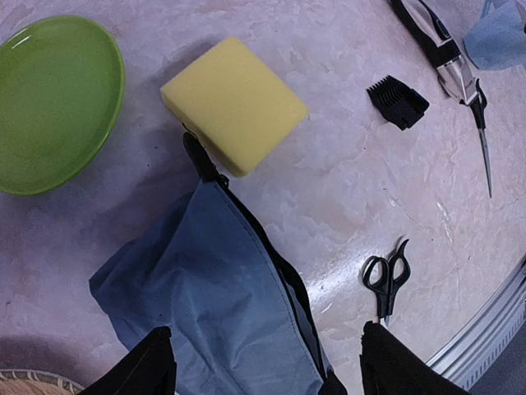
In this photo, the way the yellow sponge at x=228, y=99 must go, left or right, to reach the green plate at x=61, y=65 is left.
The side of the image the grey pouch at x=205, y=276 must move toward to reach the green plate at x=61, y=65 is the left.
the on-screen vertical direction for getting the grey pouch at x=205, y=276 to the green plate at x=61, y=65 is up
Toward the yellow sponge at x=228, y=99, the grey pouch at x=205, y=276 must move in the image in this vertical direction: up.
